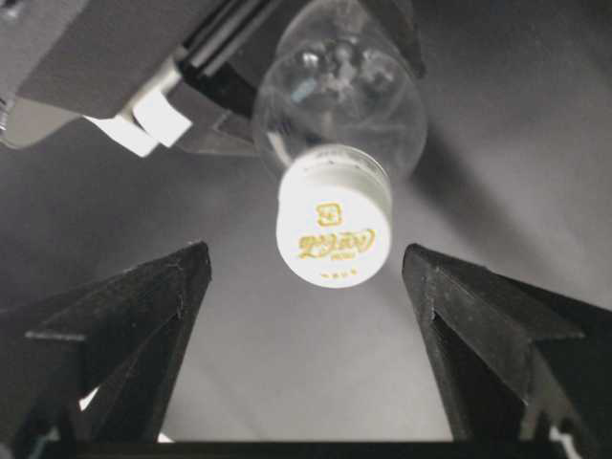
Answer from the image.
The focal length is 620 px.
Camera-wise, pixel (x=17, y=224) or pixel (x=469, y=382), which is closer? Pixel (x=469, y=382) is closest.
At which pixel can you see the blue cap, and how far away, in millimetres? No blue cap in view, so I can't say.
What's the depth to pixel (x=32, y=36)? 135 mm, roughly.
